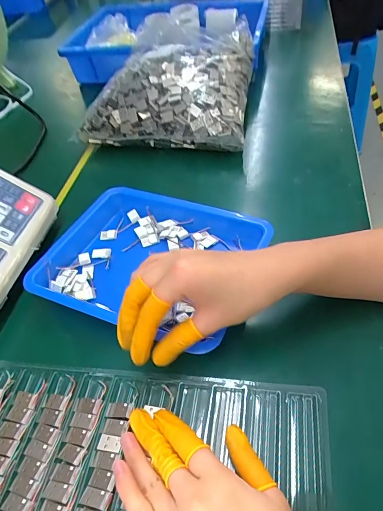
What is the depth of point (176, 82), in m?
0.454
